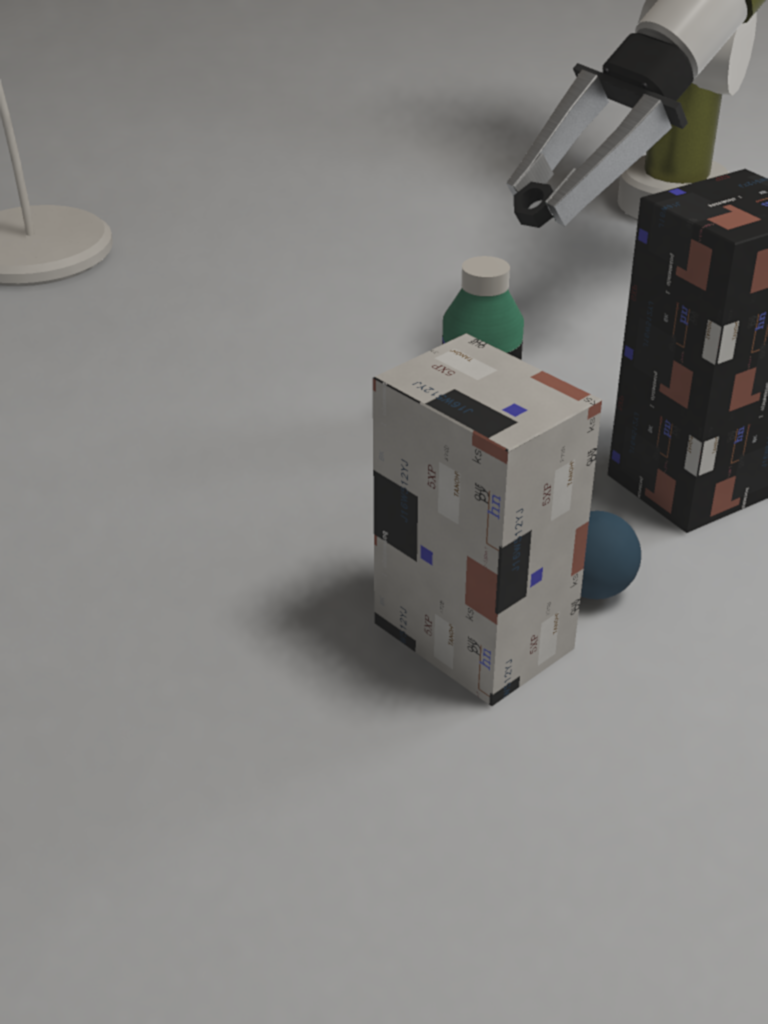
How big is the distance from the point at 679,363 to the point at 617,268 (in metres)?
0.363

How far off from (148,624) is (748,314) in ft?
1.221

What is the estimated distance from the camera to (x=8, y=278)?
1057mm

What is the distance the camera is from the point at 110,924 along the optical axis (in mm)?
565

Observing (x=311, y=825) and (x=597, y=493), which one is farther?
(x=597, y=493)

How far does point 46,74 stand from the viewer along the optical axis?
150.8 cm

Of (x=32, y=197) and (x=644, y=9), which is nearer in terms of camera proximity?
(x=644, y=9)

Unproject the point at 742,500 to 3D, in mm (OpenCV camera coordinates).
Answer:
(221, -7, 806)

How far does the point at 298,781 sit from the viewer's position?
2.072 feet

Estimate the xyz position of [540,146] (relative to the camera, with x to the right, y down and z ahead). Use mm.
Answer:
(105, -245, 873)

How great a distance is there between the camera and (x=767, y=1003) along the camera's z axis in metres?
0.534

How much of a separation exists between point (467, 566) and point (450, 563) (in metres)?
0.012

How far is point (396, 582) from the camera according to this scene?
691 millimetres

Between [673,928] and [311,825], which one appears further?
[311,825]

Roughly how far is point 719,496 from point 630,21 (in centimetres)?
108.8

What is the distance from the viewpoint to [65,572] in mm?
763

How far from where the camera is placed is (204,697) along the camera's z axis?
67.8 centimetres
